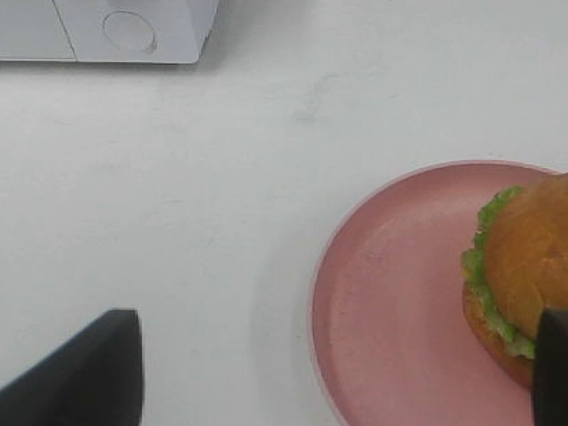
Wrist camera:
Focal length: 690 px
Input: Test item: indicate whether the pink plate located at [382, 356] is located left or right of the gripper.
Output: right
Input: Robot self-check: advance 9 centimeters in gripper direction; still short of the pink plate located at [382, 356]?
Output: Yes.
